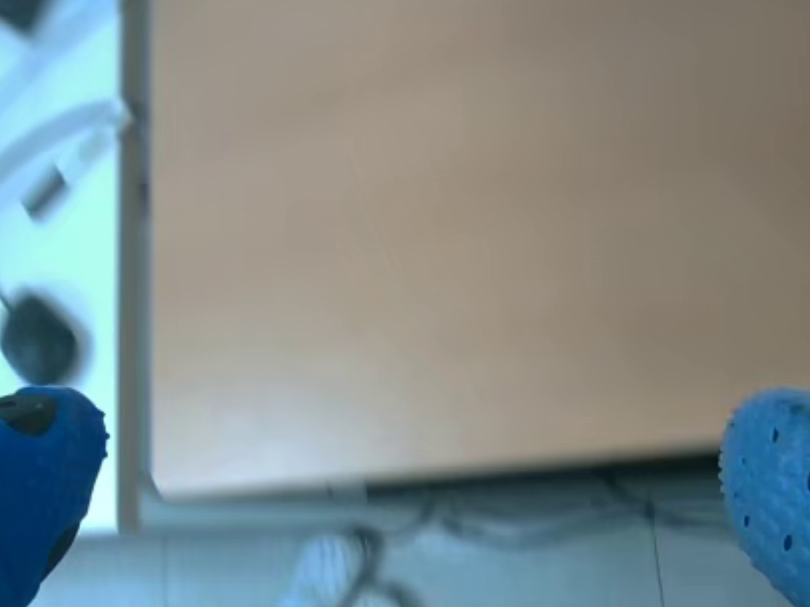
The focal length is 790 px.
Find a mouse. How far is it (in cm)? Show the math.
Pixel: (36, 336)
Edges: (12, 368), (65, 316)
Apparent span = √((65 - 12)² + (368 - 316)²) = 74 px
Physical span ≈ 5.8 cm
Depth = focal length · physical span / apparent span = 790 · 5.8 / 74 = 61.9 cm
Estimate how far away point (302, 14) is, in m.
0.575
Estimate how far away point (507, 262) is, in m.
0.475
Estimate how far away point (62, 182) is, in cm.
66.5
